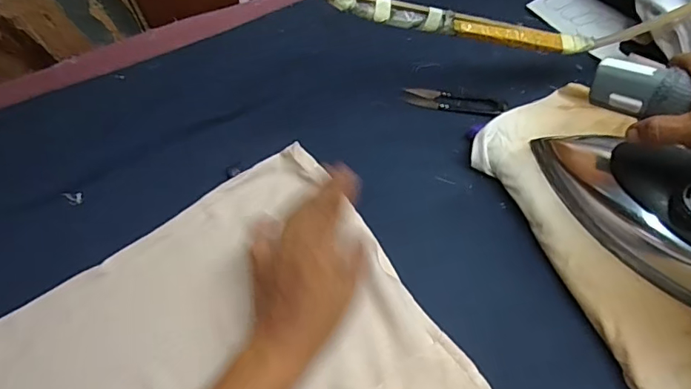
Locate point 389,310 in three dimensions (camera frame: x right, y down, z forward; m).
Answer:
(0.036, 0.096, 0.405)

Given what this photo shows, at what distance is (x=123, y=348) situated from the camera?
40.7cm

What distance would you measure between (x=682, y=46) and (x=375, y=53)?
0.971 ft

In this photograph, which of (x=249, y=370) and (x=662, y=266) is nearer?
(x=249, y=370)

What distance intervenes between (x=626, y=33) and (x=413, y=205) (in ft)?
0.934

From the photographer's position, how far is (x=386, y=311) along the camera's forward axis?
0.404 metres

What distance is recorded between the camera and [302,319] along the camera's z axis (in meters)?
0.343

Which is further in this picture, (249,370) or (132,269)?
(132,269)

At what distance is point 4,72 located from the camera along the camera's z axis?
0.557m

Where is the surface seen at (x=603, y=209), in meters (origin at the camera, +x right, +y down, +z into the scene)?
(0.211, 0.012, 0.403)

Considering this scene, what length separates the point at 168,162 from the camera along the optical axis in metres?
0.539

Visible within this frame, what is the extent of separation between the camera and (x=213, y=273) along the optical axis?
0.439m

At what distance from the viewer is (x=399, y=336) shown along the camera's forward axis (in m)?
0.398

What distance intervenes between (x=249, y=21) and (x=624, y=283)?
0.473m

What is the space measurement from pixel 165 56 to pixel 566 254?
461 millimetres

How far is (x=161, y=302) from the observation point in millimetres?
427

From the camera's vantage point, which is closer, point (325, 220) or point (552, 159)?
point (325, 220)

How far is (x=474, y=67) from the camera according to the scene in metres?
0.516

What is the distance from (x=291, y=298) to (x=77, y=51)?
42.4 cm

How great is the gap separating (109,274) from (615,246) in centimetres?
42.9

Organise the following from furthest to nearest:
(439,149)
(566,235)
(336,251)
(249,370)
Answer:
(439,149), (566,235), (336,251), (249,370)

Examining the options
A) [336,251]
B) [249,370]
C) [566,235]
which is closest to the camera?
[249,370]

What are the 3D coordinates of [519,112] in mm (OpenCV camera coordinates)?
(166, -78, 469)
